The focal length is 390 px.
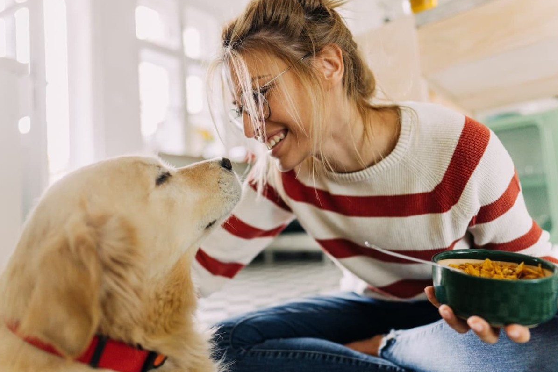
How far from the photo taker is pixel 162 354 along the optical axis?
0.65m

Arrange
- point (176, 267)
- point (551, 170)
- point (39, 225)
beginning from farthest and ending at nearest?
point (551, 170), point (176, 267), point (39, 225)

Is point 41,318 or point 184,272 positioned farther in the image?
point 184,272

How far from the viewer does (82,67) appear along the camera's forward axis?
116 inches

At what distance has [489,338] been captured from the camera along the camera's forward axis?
589 mm

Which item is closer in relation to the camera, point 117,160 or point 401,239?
point 117,160

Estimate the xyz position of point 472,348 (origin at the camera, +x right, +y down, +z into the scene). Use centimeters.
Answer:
(40, 33, 80)

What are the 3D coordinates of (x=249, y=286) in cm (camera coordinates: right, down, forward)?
(-20, 69, 266)

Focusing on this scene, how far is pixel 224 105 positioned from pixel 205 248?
1.31 feet

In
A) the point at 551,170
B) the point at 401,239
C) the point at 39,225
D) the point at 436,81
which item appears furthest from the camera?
the point at 551,170

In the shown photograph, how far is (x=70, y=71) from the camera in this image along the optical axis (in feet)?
9.81

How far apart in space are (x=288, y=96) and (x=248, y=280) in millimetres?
2259

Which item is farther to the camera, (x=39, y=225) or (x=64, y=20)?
(x=64, y=20)

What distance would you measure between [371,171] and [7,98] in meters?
1.75

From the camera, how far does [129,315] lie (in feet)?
1.97

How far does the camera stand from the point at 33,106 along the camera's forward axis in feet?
7.08

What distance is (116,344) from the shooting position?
1.92 feet

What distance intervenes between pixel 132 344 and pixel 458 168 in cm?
76

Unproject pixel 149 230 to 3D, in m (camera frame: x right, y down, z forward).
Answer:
(-0.23, 0.08, 0.69)

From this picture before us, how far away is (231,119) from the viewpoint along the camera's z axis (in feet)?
3.45

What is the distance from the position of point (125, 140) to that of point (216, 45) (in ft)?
7.60

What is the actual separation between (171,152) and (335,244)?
116 inches

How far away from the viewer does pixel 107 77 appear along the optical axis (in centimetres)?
298
